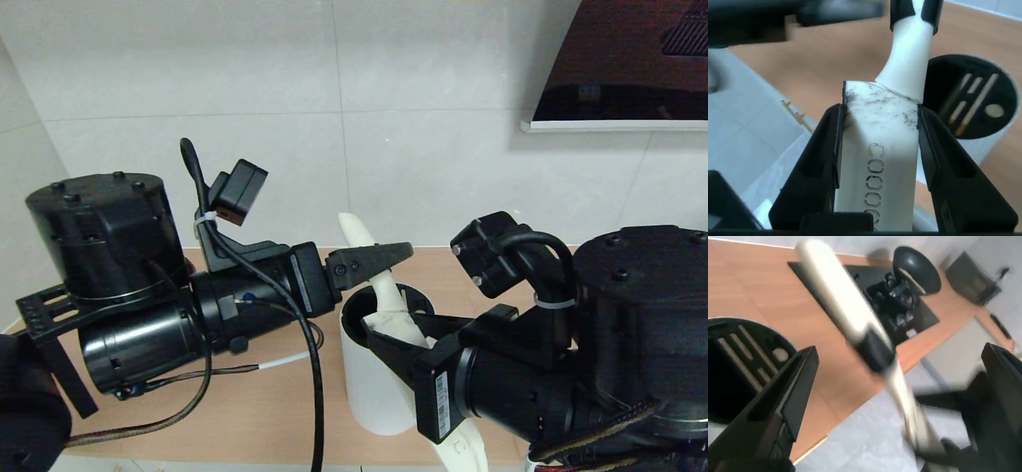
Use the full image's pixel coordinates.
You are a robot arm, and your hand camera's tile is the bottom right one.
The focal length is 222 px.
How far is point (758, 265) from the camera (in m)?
0.639
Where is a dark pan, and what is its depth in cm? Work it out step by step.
Location: (916, 270)
Edge pixels: (893, 255), (941, 287)
Size in pixels = √((941 − 893)² + (287 − 255)²) = 58 px
Actual size ≈ 26.7 cm
Distance = focal length × actual size / size in pixels = 222 × 26.7 / 58 = 102.2 cm
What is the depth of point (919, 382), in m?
2.082
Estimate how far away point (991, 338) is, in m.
1.664
